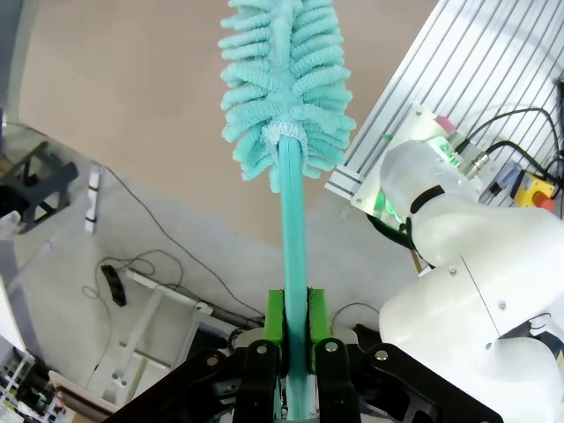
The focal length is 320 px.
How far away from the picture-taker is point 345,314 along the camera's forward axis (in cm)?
183.1

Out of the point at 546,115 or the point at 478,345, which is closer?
the point at 478,345

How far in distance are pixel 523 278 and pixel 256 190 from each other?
0.39 m

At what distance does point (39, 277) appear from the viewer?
2076mm

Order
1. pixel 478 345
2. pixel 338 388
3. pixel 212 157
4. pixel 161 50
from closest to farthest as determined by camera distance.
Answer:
pixel 338 388, pixel 478 345, pixel 161 50, pixel 212 157

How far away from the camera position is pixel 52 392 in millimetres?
3170

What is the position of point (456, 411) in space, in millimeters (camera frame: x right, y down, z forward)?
(48, 54, 69)

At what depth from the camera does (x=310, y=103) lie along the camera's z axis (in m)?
0.14

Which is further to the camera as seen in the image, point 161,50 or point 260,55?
point 161,50

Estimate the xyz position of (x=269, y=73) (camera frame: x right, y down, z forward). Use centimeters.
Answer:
(-0.7, -6.0, 12.5)

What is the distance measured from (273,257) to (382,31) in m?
1.41

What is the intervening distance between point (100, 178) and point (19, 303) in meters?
2.23

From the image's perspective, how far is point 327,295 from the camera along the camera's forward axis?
5.788 ft

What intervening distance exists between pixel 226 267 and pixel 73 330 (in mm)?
1938

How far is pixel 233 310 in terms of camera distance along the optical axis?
6.289 ft

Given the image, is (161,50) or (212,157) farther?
(212,157)

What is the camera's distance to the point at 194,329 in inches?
68.17

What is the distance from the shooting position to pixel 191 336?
5.542 feet

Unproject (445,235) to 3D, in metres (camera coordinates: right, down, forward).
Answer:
(0.202, 0.023, 0.371)

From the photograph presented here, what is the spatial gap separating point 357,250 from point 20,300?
320.0cm

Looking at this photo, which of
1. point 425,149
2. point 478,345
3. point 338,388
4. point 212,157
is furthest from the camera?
point 425,149

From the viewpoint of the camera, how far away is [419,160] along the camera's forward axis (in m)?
0.49

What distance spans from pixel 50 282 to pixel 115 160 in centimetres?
235.7
